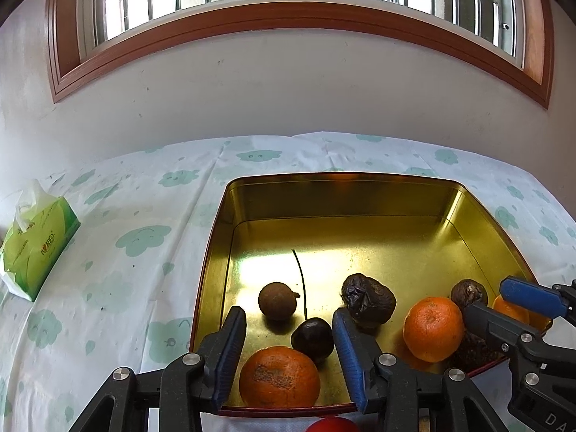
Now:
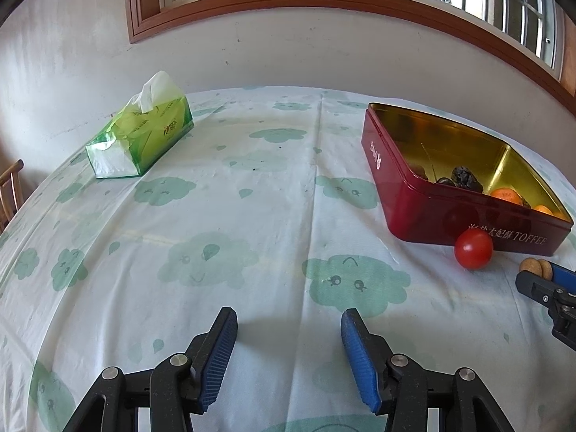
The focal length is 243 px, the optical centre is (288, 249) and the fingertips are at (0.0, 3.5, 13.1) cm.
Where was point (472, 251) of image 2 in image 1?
out of view
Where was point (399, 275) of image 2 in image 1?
out of view
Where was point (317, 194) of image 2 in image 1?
[145, 355]
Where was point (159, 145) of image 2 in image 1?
[42, 266]
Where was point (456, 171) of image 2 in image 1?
[345, 291]
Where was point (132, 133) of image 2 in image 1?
[15, 261]
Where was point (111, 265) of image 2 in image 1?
[22, 405]
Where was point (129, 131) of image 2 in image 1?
[13, 259]
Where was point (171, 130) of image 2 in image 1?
[49, 246]
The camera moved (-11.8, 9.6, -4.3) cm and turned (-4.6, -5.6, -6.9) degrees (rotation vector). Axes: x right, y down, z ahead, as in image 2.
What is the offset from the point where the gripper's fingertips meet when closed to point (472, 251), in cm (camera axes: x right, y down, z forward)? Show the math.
In image 1: out of view, so can't triangulate
Estimated depth ≈ 13.1 cm
Right of the camera ≈ 12.6 cm
Down from the camera ≈ 0.1 cm
From the fingertips = (right, down, depth) − fingertips = (12.6, 0.1, 13.1) − (0.0, 3.5, 13.1) = (12.6, -3.4, 0.0) cm
Between the fingers? no
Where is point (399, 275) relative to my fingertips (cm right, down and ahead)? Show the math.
In image 1: out of view, so can't triangulate
Estimated depth ≈ 14.5 cm
Right of the camera ≈ 7.2 cm
Down from the camera ≈ 1.7 cm
From the fingertips = (right, down, depth) − fingertips = (7.2, 1.7, 14.5) − (0.0, 3.5, 13.1) = (7.2, -1.8, 1.4) cm
Between the fingers? no
